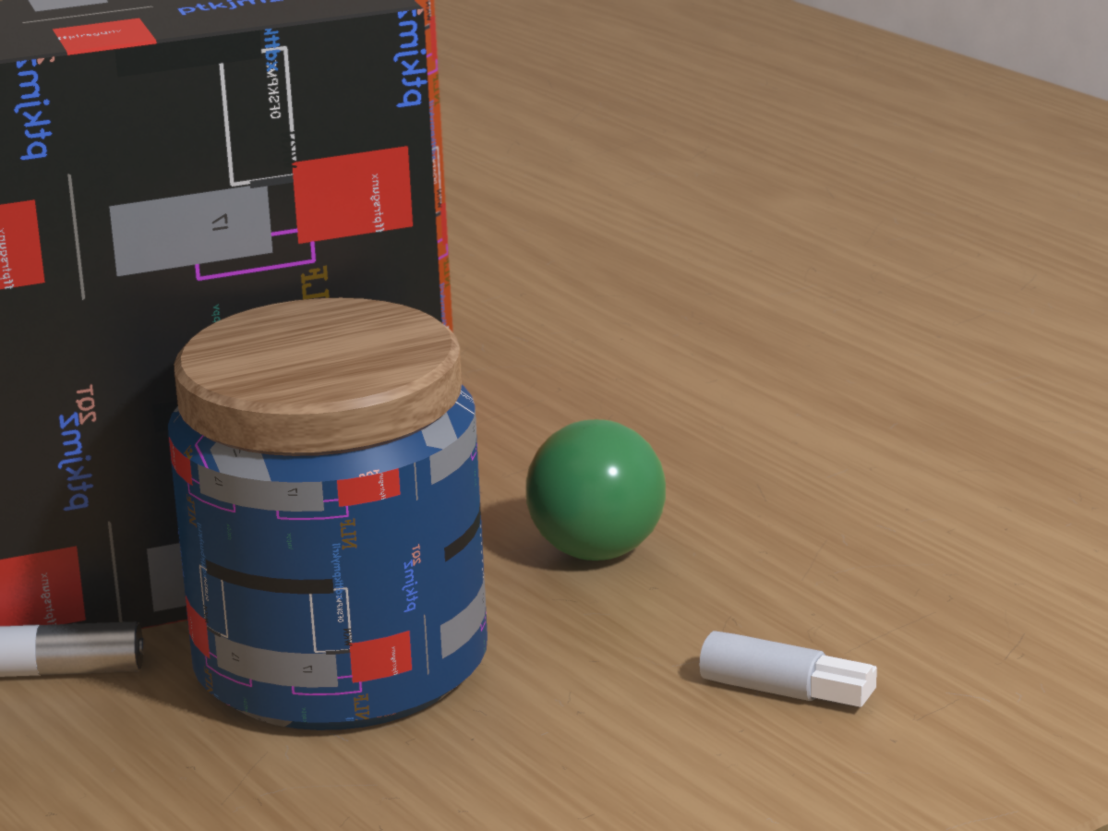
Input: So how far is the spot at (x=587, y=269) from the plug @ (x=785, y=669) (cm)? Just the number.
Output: 33.8
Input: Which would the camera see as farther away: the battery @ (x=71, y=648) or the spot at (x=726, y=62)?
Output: spot at (x=726, y=62)
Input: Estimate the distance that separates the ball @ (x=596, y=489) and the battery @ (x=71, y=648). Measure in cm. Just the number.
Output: 16.0
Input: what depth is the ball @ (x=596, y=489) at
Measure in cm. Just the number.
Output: 82.8
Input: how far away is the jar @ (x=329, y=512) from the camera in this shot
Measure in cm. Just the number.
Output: 73.3
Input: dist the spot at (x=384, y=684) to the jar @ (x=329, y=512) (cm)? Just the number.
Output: 5.5
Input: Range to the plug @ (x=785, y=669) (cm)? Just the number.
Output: 76.7
